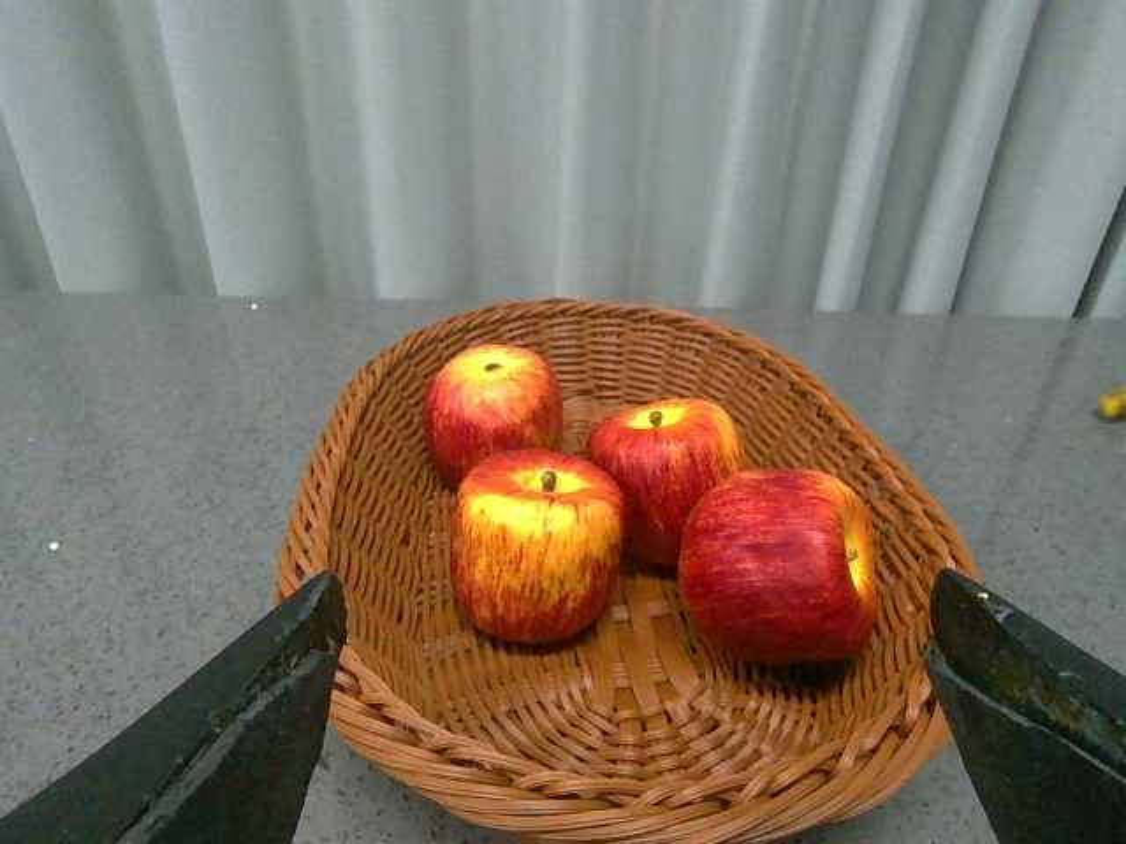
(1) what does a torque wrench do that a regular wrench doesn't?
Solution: It lets you tighten a fastener to a specific torque setting.
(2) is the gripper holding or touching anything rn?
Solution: The dark fingers sit at either side of the wicker basket's rim, but I can't tell whether they're actually touching it.
(3) From this vantage point, how far off is the apples located at [537, 545]? Round it. Answer in a sentence.
Solution: It's 24 cm away.
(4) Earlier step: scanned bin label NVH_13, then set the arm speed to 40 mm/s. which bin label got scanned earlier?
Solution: The scanned bin label was NVH_13.
(5) Compute the depth of the apple basket located at [616, 317] in camera coordinates. Round it. Answer in a sentence.
Solution: The depth is 45 cm.
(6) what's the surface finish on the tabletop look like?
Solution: It's grey with a fine speckled pattern.
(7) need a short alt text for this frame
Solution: Four red and yellow apples in a brown wicker basket on a grey tabletop, with a pale curtain behind.
